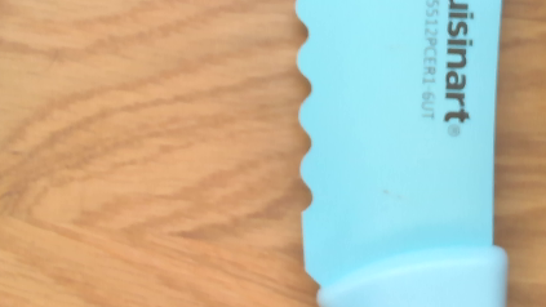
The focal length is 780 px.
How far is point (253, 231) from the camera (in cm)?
14.7
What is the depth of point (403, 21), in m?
0.139
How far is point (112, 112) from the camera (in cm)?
14.9
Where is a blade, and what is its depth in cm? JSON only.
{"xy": [400, 17], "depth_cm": 13.9}
